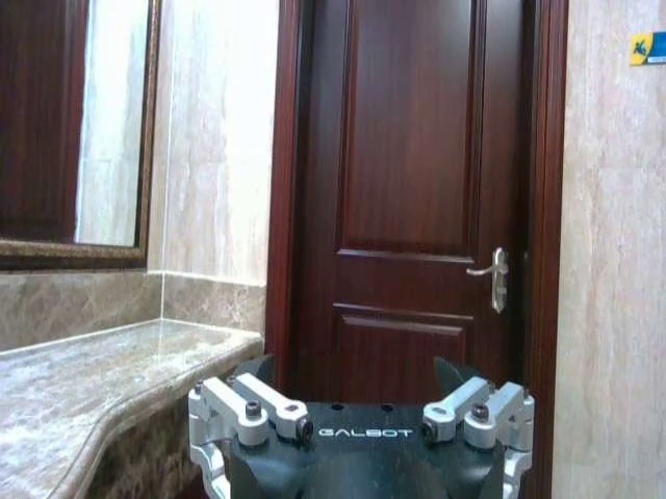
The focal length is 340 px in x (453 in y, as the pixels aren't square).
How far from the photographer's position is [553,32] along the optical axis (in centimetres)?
88.6

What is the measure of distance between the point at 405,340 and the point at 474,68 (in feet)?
2.15

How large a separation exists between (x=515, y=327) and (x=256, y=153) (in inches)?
34.20

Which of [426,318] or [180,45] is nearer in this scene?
[426,318]

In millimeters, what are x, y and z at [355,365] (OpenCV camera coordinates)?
(53, 263, 1060)

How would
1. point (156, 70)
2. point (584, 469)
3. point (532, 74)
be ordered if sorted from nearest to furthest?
point (584, 469) < point (532, 74) < point (156, 70)

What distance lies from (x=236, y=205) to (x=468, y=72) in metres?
0.78

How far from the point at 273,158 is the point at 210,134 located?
24.3cm

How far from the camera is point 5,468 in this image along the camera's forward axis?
0.38 meters

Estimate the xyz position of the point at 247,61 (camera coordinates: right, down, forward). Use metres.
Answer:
(-0.292, -0.462, 1.073)

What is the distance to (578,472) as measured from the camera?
33.87 inches

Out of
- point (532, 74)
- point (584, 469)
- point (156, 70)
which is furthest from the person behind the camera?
point (156, 70)

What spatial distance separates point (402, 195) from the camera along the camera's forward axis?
105.3cm

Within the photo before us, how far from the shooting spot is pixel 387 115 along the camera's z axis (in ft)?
3.51

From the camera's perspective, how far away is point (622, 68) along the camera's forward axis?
2.820 feet

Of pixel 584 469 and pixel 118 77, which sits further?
pixel 118 77

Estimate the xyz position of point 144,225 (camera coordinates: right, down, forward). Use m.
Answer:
(-0.576, -0.065, 0.993)

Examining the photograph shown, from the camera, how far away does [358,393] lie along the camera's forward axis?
1.06 metres

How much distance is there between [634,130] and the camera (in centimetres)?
84.9

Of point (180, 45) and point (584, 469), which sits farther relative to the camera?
point (180, 45)

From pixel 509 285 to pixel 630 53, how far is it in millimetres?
530

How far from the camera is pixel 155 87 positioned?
1053 mm

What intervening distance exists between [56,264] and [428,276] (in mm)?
930
